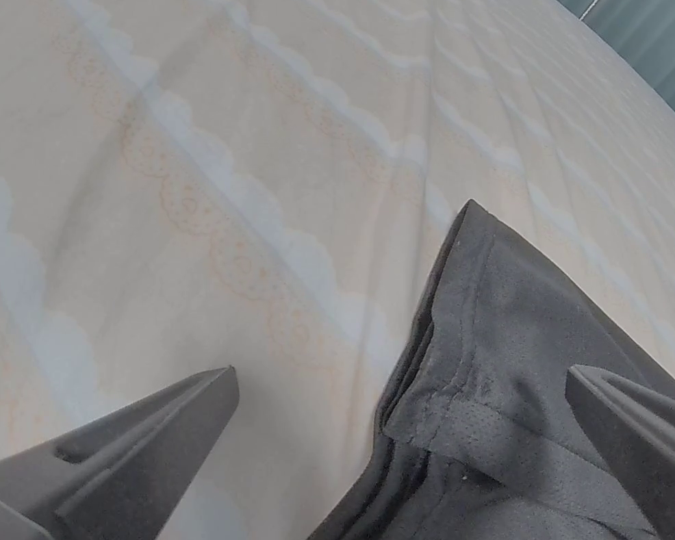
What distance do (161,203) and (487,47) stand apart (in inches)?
12.84

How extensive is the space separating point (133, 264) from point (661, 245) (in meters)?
0.371

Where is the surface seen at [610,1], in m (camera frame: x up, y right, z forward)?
(0.964, 0.989, 0.820)

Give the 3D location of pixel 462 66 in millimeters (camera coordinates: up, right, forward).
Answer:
(158, 96, 237)

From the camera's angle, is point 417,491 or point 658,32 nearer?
point 417,491

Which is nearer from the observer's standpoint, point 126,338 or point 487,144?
point 126,338

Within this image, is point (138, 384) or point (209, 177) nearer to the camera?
point (138, 384)

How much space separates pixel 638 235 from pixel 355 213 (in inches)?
9.81

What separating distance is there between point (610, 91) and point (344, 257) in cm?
58.9

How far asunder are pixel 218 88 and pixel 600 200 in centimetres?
27.0

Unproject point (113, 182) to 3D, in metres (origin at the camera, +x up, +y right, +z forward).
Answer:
(0.027, -0.077, 0.110)

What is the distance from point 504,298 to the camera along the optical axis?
0.463ft

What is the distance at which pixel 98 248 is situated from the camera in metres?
0.100

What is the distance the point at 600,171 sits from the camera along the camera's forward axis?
247mm

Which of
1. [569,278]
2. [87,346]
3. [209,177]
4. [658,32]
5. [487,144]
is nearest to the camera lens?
[87,346]

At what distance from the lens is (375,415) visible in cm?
11.1

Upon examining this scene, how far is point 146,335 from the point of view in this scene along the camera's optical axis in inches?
3.79

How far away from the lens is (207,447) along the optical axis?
0.087 m

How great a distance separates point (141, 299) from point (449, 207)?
13.1 cm

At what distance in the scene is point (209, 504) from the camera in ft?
0.275

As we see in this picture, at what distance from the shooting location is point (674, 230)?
0.857 feet

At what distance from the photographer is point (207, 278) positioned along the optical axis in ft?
0.358

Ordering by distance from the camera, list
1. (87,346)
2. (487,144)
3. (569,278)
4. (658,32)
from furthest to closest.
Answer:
(658,32)
(487,144)
(569,278)
(87,346)
